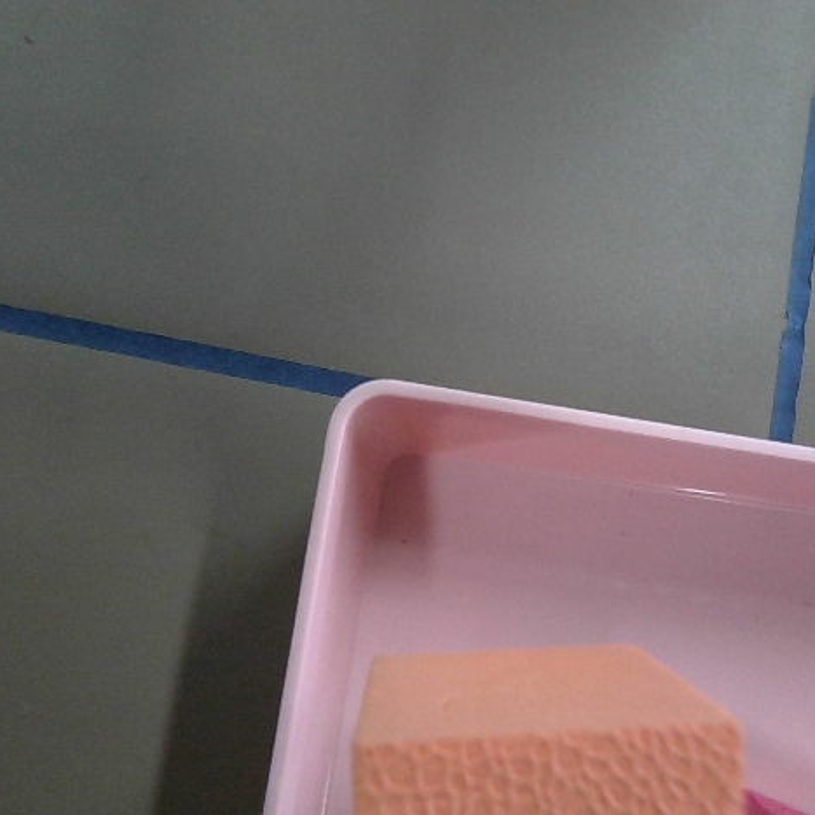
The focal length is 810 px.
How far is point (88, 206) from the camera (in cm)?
31.5
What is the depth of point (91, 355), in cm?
30.9
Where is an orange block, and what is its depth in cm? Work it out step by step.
Pixel: (529, 742)
Opposite edges: (355, 741), (742, 741)
Size in pixels = 742 − 355 = 387 px
Actual size ≈ 6.1 cm
Distance = focal length × actual size / size in pixels = 810 × 6.1 / 387 = 12.8 cm
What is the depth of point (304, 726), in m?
0.222
